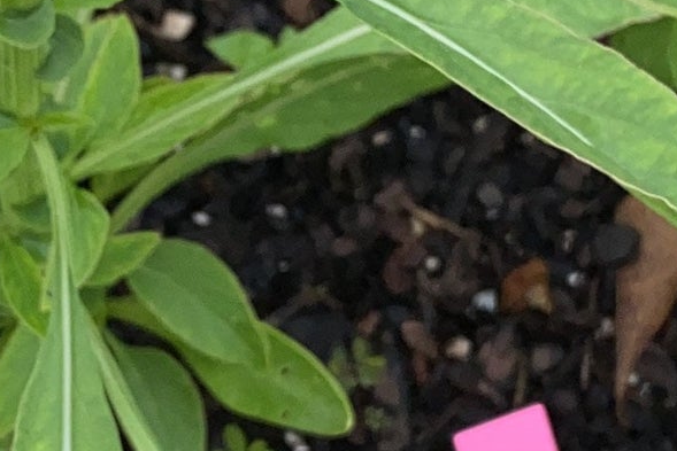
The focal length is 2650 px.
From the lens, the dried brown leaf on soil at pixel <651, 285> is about 0.62 m away.
